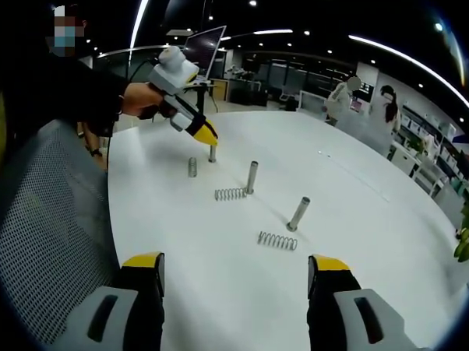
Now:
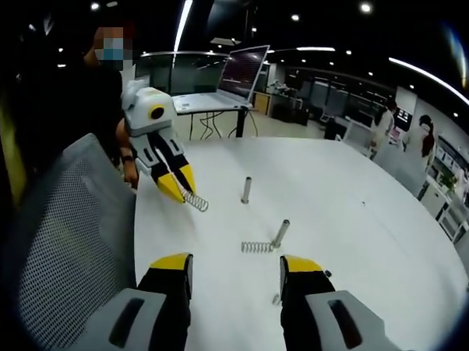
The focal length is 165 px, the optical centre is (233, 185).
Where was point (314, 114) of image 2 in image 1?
[273, 94]
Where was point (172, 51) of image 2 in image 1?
[128, 48]
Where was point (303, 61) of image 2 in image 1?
[260, 44]
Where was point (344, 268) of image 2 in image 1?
[324, 208]
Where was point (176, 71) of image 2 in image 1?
[132, 68]
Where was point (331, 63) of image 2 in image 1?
[289, 44]
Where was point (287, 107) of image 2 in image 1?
[245, 91]
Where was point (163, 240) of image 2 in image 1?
[139, 205]
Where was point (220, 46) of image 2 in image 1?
[176, 37]
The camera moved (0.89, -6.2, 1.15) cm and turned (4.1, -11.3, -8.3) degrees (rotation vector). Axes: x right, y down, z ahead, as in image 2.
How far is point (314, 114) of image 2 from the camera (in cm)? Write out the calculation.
Match in image 1: (273, 94)
Lens distortion: too large to triangulate
Depth ≈ 464.9 cm
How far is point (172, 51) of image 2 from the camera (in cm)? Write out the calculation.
Match in image 1: (128, 48)
Lens distortion: too large to triangulate
Depth ≈ 400.7 cm
